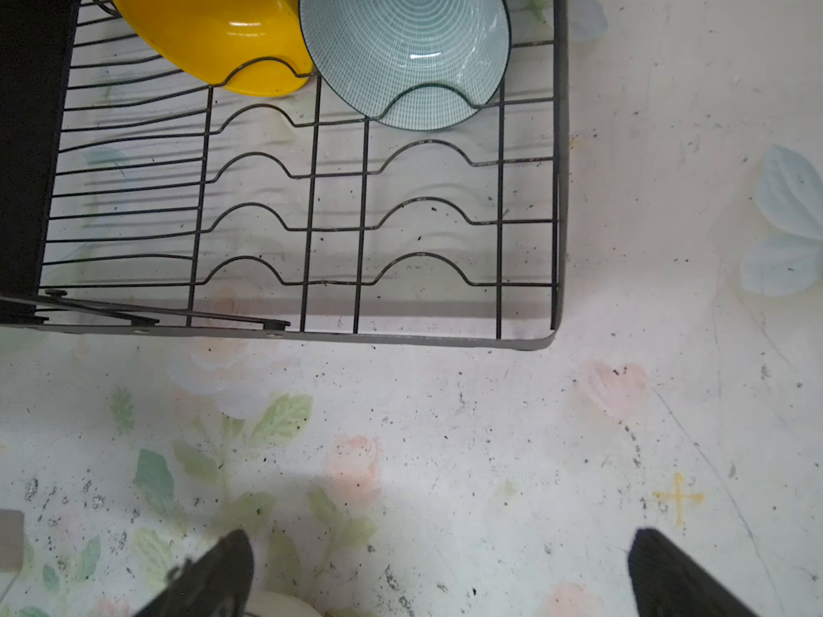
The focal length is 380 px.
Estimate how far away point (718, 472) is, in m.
0.21
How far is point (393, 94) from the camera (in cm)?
25.4
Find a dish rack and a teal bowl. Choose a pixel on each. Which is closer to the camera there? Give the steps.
Dish rack: at (167, 206), depth ≈ 31.1 cm
Teal bowl: at (405, 29), depth ≈ 24.5 cm
Depths: 24.5 < 31.1
Answer: teal bowl
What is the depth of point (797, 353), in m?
0.21
